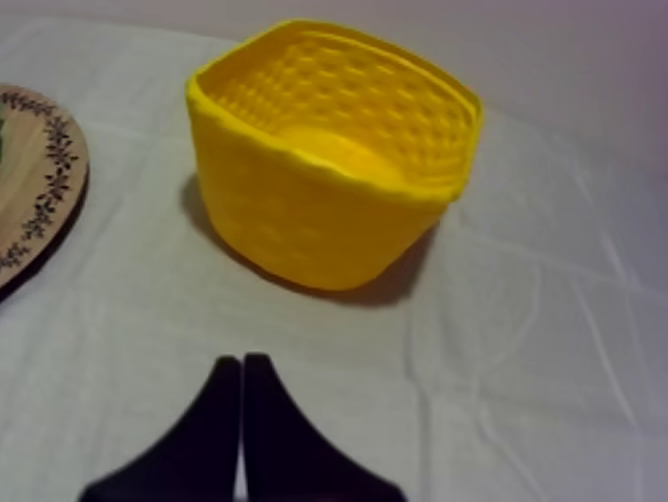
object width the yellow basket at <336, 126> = 15.9 centimetres.
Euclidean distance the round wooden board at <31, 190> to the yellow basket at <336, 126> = 27.7 centimetres.
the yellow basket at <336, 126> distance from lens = 47.2 centimetres.
